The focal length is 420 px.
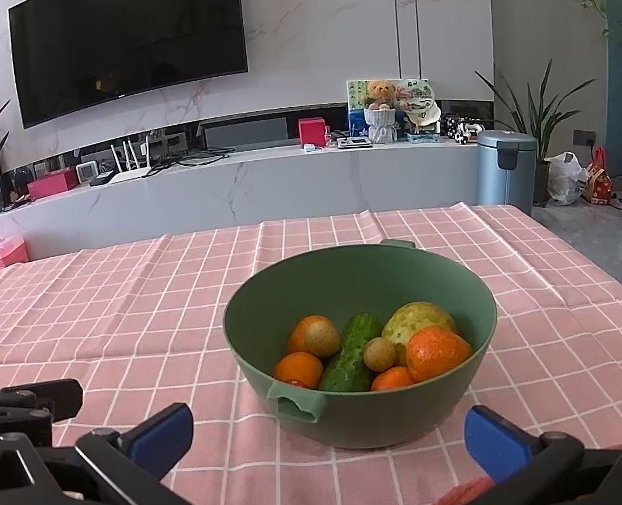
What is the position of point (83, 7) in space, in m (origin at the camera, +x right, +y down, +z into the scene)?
(-1.099, -1.226, 1.575)

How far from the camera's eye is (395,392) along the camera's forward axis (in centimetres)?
21.2

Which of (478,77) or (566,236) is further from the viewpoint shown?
(478,77)

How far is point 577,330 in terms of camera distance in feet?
1.179

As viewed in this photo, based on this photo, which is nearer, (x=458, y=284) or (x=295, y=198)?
(x=458, y=284)

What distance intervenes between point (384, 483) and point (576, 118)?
94.58 inches

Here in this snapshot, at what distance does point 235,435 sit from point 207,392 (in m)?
0.059

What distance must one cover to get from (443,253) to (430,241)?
0.040 metres

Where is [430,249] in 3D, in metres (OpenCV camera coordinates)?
(0.163, -0.007, 0.562)

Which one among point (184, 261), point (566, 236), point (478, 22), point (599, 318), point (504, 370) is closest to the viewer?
point (504, 370)

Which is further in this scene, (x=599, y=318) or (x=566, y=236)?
(x=566, y=236)

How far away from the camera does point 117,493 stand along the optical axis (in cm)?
6.3

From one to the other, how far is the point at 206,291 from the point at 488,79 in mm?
1935

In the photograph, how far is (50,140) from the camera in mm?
1926

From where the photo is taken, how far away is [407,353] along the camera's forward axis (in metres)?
0.276

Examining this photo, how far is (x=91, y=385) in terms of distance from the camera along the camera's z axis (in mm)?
361

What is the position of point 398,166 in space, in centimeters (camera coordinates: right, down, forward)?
(37.8, -38.1, 180.2)

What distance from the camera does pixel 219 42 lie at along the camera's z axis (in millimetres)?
1712

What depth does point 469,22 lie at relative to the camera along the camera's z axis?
176.3cm

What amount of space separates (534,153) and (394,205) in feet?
2.186

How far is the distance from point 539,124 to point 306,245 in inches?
66.47

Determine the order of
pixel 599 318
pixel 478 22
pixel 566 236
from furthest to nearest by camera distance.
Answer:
pixel 478 22 > pixel 566 236 > pixel 599 318

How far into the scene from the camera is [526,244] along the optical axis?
21.81 inches
